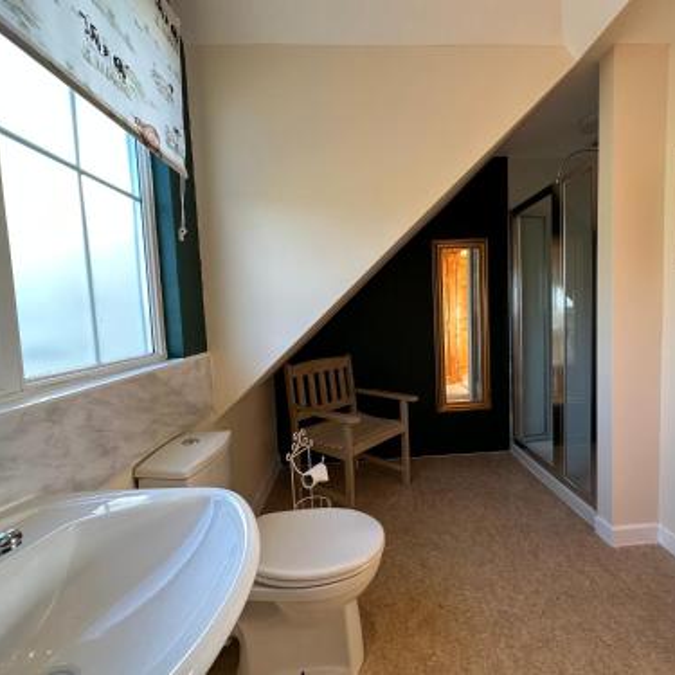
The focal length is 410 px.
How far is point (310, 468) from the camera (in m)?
1.748
